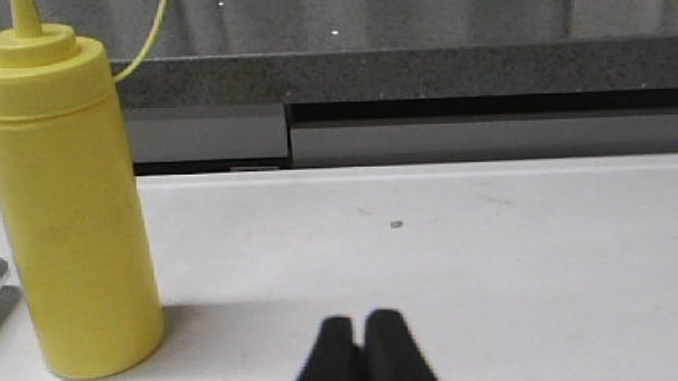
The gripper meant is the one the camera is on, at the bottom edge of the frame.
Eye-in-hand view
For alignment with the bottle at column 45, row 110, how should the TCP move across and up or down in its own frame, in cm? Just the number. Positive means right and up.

-14, -3

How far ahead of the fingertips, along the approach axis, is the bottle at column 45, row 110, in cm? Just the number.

22

